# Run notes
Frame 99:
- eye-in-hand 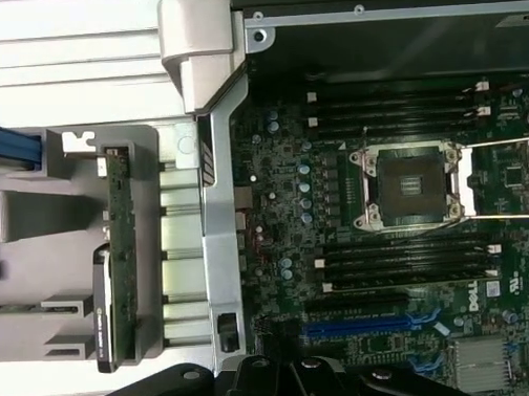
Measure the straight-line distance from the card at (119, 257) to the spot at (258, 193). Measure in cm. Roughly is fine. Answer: 12
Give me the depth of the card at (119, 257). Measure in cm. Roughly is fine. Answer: 30
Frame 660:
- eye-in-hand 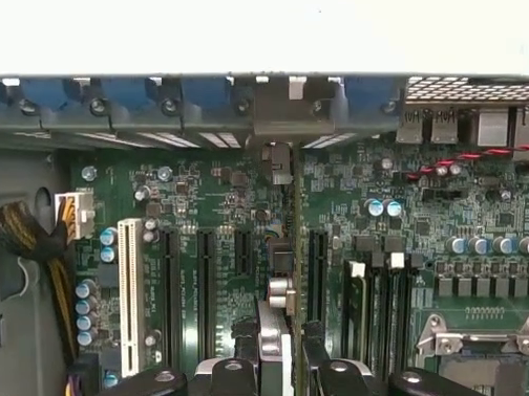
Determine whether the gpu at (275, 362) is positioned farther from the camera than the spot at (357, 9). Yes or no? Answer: Yes.
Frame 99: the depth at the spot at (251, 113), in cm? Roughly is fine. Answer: 35
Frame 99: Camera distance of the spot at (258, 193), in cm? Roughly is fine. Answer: 35
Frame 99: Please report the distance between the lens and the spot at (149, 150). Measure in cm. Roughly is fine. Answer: 36
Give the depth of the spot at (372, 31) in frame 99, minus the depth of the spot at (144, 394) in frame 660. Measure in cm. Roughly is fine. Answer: 14
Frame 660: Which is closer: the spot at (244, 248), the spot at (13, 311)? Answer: spot at (13, 311)
